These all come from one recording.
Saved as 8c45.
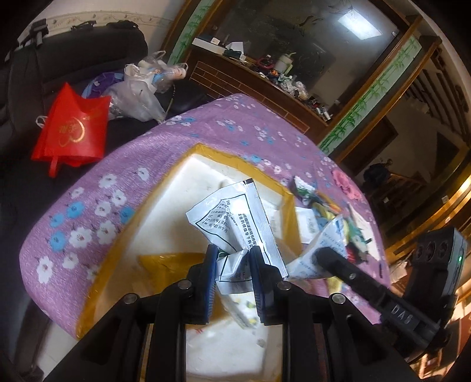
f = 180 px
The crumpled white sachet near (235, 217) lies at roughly 132 millimetres from the camera.
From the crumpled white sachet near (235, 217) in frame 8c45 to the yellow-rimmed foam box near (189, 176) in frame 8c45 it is 156 millimetres.
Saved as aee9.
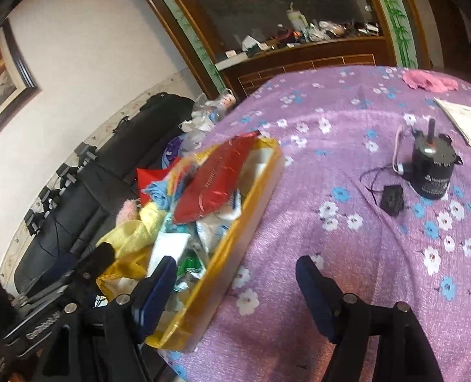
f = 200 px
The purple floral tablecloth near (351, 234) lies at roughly 175 millimetres from the camera.
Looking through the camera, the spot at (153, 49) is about 1343 millimetres away.
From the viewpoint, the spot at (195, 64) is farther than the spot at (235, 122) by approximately 949 millimetres.
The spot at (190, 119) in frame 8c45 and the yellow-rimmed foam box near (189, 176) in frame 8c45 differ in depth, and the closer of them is the yellow-rimmed foam box near (189, 176) in frame 8c45.
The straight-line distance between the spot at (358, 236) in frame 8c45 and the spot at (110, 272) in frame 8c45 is 386 millimetres.
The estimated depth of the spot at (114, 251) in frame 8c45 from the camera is 130 millimetres.
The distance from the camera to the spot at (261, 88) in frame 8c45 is 1075 millimetres.
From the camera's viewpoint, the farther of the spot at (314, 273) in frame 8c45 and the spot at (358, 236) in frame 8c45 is the spot at (358, 236) in frame 8c45.
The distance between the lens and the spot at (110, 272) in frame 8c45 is 130 millimetres.
